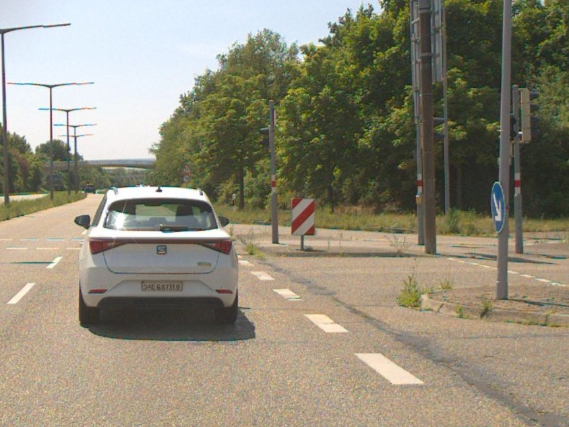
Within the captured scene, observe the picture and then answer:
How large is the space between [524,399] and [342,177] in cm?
4126

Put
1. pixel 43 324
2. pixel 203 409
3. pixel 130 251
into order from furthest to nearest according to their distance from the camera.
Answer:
pixel 43 324
pixel 130 251
pixel 203 409

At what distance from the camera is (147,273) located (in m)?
10.6

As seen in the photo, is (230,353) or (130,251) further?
(130,251)

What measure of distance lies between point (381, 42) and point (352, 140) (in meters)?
4.72

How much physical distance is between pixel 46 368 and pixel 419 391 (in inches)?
121

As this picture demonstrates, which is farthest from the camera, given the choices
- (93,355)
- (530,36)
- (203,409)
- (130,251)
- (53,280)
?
(530,36)

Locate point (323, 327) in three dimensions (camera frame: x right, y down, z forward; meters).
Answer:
(0.40, 1.14, 11.56)

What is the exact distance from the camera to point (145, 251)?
10725mm

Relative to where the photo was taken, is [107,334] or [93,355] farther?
[107,334]

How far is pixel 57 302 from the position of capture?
1381 centimetres

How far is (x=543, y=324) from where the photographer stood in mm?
11990

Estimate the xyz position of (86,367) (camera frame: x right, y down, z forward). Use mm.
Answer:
(-1640, 1219, 8956)

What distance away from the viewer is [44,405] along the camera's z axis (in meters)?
7.49

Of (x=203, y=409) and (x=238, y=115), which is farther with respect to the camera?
(x=238, y=115)

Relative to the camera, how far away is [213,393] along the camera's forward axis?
782 cm

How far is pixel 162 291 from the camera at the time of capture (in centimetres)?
1065

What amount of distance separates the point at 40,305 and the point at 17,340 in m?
3.10

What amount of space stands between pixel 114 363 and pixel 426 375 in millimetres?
2543

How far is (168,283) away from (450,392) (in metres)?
3.56

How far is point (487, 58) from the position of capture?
47163 mm

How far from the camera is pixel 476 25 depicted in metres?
46.8

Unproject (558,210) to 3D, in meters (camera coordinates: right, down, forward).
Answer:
(11.13, -0.11, 45.93)
